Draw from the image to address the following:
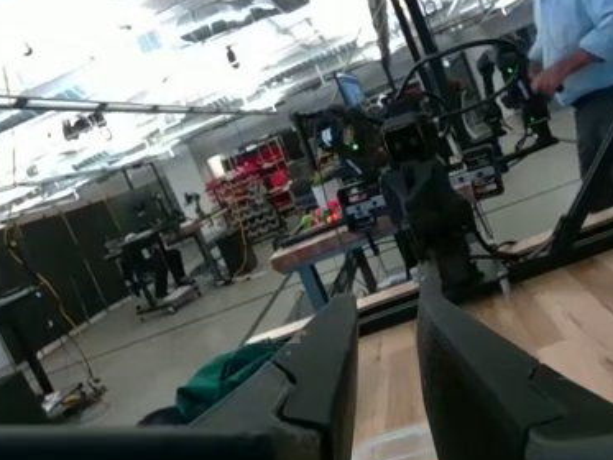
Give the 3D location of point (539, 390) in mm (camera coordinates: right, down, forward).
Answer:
(29, 20, 65)

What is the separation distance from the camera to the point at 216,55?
16.969 ft

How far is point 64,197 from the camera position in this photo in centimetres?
519.6

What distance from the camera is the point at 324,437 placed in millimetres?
55

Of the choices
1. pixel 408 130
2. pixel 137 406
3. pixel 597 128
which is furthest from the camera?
pixel 137 406

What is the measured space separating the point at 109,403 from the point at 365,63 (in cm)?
351.6

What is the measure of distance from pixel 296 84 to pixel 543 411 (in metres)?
5.307

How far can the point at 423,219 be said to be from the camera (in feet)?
2.350

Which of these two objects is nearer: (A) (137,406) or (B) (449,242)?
(B) (449,242)

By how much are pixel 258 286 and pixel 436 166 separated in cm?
463.5

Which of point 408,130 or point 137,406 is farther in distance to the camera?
point 137,406

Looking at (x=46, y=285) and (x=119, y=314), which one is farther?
(x=119, y=314)

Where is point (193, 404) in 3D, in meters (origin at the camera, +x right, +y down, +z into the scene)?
(-0.140, 0.218, 0.674)

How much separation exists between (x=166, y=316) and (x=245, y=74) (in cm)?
249.9

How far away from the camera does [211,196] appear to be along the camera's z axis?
5.380 m

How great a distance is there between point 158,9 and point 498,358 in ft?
16.583

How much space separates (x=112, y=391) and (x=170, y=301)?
168.4 cm

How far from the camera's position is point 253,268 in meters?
5.596

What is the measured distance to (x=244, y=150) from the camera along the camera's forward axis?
5244mm

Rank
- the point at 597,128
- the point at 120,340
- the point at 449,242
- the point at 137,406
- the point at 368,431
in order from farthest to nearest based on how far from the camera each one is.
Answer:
the point at 120,340, the point at 137,406, the point at 597,128, the point at 449,242, the point at 368,431

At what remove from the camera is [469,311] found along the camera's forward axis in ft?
2.326

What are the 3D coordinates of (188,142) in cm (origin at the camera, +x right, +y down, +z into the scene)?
(-115.8, -87.0, 536.5)

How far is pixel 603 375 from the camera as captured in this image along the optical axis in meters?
0.440
